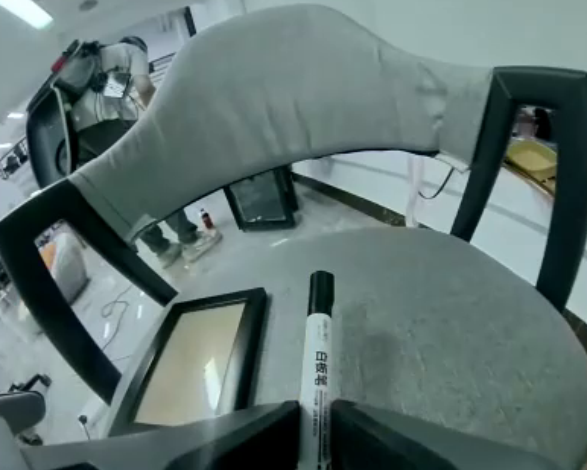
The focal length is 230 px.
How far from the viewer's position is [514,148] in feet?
1.775

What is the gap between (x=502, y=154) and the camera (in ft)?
0.641

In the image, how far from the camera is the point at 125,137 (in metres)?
0.282

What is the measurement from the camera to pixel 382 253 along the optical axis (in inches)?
10.15

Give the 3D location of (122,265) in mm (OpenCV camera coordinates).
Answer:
(-222, 30, 267)

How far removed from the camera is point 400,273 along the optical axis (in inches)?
8.48

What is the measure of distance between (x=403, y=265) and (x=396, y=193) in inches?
34.20

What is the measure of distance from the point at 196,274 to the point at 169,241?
17.11 inches

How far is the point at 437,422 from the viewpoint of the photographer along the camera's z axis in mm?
87

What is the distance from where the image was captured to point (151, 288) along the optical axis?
0.302 metres

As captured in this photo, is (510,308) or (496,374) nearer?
(496,374)

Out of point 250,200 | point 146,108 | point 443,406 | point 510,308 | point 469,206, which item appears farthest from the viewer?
point 250,200

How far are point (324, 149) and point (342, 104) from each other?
0.075m

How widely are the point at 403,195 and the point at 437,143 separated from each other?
733mm

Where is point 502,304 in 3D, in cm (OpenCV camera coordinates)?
(17.8, 5.1, 14.5)

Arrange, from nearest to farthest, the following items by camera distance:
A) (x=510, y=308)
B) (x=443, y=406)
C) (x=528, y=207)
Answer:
1. (x=443, y=406)
2. (x=510, y=308)
3. (x=528, y=207)

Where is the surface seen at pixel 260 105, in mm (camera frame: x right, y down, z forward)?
(-52, -202, 351)

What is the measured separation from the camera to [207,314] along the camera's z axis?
0.221 m

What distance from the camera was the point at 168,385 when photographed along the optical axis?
14.9 cm

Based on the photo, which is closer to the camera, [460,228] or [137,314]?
[460,228]

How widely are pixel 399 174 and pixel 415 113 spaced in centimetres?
72.6

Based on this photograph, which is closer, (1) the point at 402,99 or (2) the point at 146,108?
(1) the point at 402,99

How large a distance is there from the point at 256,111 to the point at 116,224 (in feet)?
0.829
